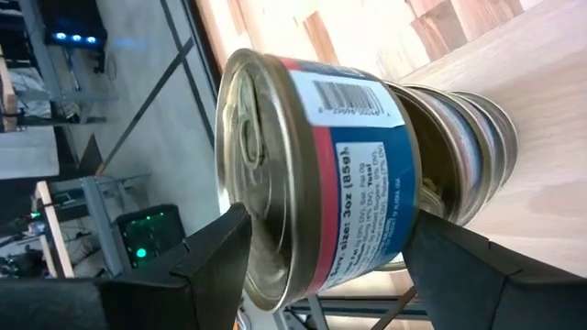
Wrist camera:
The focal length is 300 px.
Seen from the wrist camera, the tin @ <318, 156> sits off the gripper axis vertically, at 3.2 cm up.
In the left-right direction, the tin @ <318, 156> is displaced from the claw by 0.4 cm to the left.
